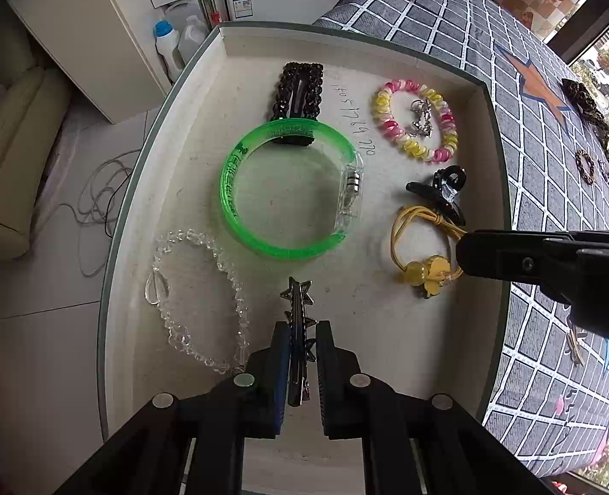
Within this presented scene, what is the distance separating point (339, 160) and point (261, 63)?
108 millimetres

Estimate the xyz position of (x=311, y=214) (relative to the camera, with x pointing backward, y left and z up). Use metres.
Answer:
(-0.149, -0.004, 0.019)

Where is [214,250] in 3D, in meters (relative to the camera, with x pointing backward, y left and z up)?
(-0.143, 0.050, -0.001)

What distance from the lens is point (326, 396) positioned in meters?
0.07

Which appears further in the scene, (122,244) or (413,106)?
(413,106)

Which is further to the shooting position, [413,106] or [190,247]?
[413,106]

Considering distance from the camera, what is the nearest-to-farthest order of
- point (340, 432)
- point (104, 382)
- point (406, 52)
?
point (340, 432) < point (104, 382) < point (406, 52)

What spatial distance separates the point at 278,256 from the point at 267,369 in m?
0.06

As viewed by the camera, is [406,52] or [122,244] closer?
[122,244]

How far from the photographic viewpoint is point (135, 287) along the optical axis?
13.2 cm

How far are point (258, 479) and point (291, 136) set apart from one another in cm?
20.8

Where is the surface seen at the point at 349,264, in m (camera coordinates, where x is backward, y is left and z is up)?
(-0.145, -0.025, -0.009)

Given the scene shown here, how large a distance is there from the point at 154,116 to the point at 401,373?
1066mm

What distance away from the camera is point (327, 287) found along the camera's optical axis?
143 mm

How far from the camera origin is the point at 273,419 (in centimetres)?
6.5

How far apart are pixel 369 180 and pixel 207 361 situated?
0.14m

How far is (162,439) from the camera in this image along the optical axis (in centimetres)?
4.9

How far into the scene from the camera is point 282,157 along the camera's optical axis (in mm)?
155

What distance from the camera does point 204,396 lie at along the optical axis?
0.07 meters

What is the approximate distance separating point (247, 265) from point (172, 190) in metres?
0.07

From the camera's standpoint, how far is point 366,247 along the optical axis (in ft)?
0.48

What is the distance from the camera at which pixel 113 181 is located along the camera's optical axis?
0.74m

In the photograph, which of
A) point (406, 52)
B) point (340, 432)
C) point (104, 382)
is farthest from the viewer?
point (406, 52)
